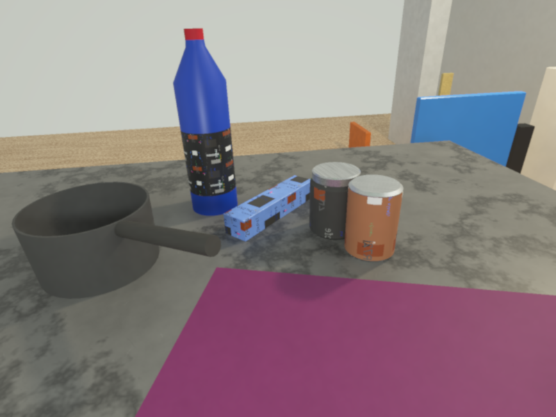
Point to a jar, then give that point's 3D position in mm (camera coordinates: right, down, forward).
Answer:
(330,199), at (79, -14, 519)

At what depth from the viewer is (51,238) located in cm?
40.4

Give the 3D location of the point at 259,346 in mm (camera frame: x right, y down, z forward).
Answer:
(-20, 149, 371)

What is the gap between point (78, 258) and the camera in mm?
422

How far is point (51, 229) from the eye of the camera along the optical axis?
1.714 feet

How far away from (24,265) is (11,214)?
0.726 feet

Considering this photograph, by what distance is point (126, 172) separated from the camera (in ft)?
2.85

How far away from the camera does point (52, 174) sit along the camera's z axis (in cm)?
87.2

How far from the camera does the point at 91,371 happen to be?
35.0cm

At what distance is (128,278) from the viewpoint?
0.47 metres

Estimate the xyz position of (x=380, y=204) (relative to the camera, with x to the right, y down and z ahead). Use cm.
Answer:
(13.5, -0.5, 45.3)

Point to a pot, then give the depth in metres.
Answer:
(101, 247), 0.429 metres

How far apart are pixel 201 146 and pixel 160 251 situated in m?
0.19

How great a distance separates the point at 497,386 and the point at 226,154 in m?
0.49

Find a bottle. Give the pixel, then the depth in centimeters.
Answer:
(205, 128), 57.0 centimeters

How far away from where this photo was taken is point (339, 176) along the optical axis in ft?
1.68

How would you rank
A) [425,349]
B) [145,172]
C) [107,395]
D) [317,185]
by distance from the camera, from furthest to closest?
1. [145,172]
2. [317,185]
3. [425,349]
4. [107,395]

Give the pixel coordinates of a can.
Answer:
(372, 217)

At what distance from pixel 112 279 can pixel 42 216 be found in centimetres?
16.2

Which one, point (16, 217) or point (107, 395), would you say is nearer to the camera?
point (107, 395)

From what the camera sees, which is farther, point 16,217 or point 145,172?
point 145,172
